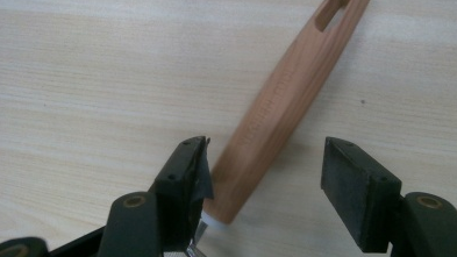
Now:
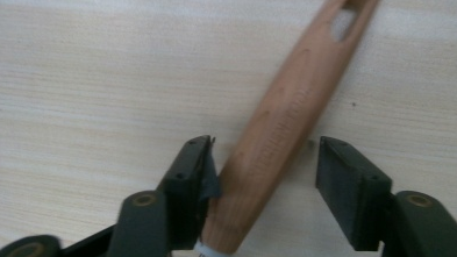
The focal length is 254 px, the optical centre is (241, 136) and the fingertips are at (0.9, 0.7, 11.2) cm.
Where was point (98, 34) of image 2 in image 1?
[133, 38]
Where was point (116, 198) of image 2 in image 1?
[143, 185]
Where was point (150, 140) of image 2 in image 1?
[176, 133]
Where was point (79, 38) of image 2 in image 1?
[117, 42]
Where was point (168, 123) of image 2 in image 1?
[193, 118]
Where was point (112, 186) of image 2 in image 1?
[139, 175]
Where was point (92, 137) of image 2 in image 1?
[123, 130]
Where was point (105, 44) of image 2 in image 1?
[139, 47]
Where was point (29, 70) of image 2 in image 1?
[72, 70]
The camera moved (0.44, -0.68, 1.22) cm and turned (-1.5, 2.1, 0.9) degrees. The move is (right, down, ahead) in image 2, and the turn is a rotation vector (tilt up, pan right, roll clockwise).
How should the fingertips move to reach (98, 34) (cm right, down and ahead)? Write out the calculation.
In image 1: (133, 38)
Lens distortion: small
Corrected for the turn = (133, 38) rotated by (1.5, -2.1, -0.9) degrees = (119, 30)
Parallax in x = 119 - 98 = 21 px
Pixels from centre = 119 - 241 = -122 px
Depth = (focal length * move right - pixels from centre * move ahead) / parallax = (254 * 0.44 - (-122) * 1.22) / 21 = (111.76 - (-148.84)) / 21 = 260.6 / 21 = 12.4 cm
Right of the camera: about -7.1 cm
Down from the camera: about -5.1 cm
From the fingertips = (right, down, depth) - fingertips = (-7.1, -5.1, 12.4) - (0.9, 0.7, 11.2) = (-8.0, -5.8, 1.2) cm
Would closing now pinch that exact spot? no
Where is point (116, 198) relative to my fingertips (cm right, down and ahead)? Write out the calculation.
In image 1: (143, 185)
Lens distortion: small
Corrected for the turn = (143, 185) rotated by (1.5, -2.1, -0.9) degrees = (133, 180)
Parallax in y = 180 - 198 = -18 px
Pixels from centre = 180 - 136 = 44 px
Depth = (focal length * move down - pixels from centre * move ahead) / parallax = (254 * (-0.68) - 44 * 1.22) / (-18) = (-172.72 - 53.68) / (-18) = -226.4 / (-18) = 12.6 cm
Right of the camera = (x - centre x) * depth / focal length = (116 - 241) * 12.6 / 254 = -6.2 cm
Down from the camera = (y - centre y) * depth / focal length = (198 - 136) * 12.6 / 254 = 3.1 cm
From the fingertips = (right, down, depth) - fingertips = (-6.2, 3.1, 12.6) - (0.9, 0.7, 11.2) = (-7.1, 2.4, 1.4) cm
Would closing now pinch that exact spot? no
